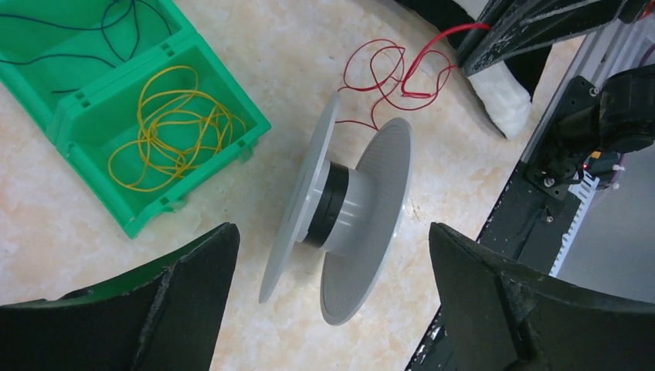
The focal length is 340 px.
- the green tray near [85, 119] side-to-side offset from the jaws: 0.233 m to the left
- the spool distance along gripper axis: 0.088 m
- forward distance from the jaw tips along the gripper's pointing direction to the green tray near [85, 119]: 0.166 m
